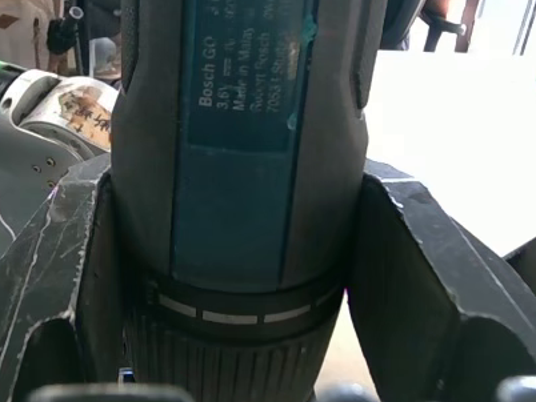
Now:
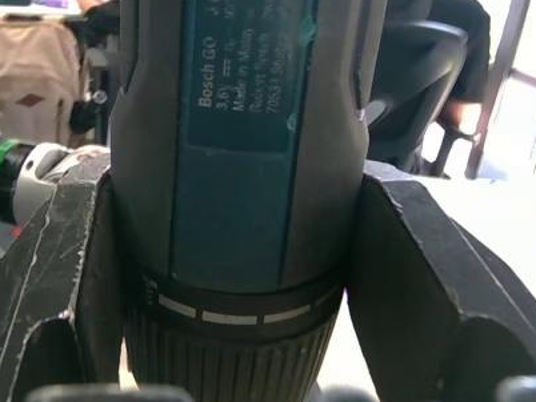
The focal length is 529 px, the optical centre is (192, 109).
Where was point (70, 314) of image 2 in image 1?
on the gripper
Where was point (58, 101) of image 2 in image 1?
[33, 21]
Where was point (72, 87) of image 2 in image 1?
[46, 5]
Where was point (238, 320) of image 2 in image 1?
moved
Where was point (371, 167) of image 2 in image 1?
on the gripper
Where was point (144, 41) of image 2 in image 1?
on the gripper
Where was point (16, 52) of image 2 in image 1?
out of view
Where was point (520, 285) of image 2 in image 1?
on the gripper
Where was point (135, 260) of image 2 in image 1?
on the gripper
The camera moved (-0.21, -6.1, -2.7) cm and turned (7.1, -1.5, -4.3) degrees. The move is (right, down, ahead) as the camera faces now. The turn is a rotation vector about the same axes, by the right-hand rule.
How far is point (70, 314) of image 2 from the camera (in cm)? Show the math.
Same point in image 1: it moves with the camera, so can't triangulate
Depth by eye ≈ 5.8 cm
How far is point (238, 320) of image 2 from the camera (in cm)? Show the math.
Same point in image 1: it moved, so can't triangulate
Depth by eye ≈ 7.6 cm
